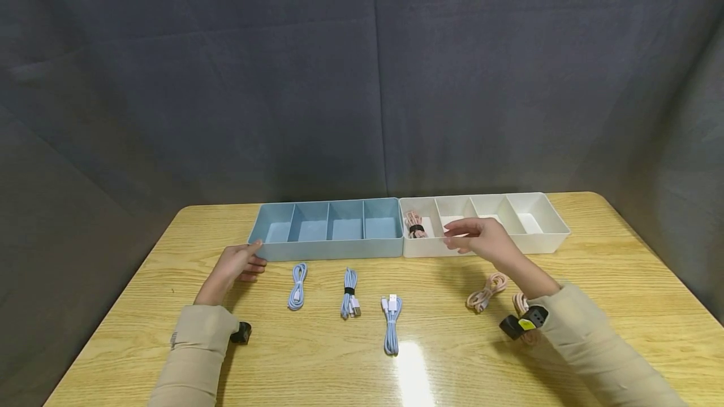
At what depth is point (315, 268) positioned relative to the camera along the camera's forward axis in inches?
21.35

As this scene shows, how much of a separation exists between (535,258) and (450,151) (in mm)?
273

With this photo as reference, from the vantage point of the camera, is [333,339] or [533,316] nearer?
[533,316]

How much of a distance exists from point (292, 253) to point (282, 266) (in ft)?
0.12

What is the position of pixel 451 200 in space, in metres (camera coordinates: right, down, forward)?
(0.191, -0.008, 0.595)

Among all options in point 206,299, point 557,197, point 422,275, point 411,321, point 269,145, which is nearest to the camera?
point 206,299

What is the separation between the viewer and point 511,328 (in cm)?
37.1

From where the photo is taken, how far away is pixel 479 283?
1.633 feet

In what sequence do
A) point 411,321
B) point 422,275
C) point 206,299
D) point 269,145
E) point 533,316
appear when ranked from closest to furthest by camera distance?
1. point 533,316
2. point 206,299
3. point 411,321
4. point 422,275
5. point 269,145

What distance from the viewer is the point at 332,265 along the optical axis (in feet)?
1.79

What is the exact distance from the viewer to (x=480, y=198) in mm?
600

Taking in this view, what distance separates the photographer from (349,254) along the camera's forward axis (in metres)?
0.55

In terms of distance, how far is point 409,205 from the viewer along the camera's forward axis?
0.60 m

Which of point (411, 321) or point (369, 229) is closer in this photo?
point (411, 321)

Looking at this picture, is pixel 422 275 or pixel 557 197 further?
pixel 557 197

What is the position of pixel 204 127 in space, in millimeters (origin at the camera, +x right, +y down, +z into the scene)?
(-295, -160, 538)

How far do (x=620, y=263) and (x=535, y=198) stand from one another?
183 millimetres

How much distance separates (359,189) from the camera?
0.66 meters

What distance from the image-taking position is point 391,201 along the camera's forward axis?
609 mm

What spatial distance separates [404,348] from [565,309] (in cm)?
22.5

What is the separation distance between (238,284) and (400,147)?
426 mm

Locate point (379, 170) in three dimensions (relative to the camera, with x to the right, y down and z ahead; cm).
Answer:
(4.1, -7.9, 61.7)

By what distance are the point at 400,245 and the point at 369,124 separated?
0.26m
